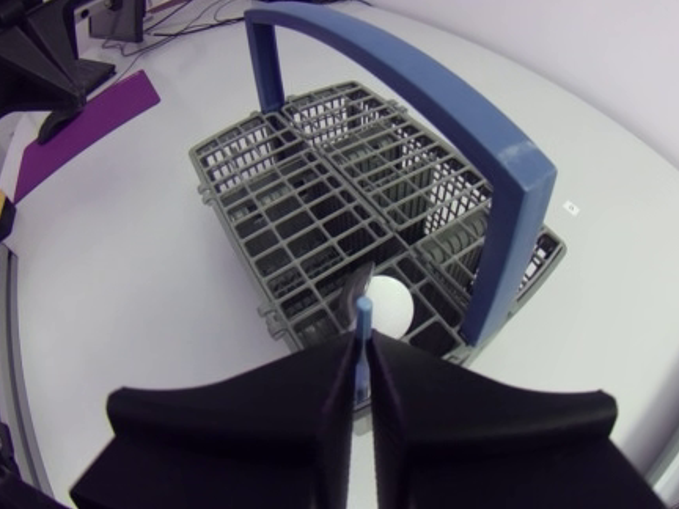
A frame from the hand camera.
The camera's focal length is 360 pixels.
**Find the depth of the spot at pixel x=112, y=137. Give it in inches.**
About 19.7 in

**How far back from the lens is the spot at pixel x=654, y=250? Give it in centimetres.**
About 28.5 cm

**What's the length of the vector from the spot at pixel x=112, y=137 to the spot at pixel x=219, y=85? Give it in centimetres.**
About 20.8 cm

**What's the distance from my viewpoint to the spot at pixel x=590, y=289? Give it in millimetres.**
About 274 mm

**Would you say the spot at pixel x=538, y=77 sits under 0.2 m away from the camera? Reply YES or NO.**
NO

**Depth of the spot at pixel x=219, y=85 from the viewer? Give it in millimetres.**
About 542 mm

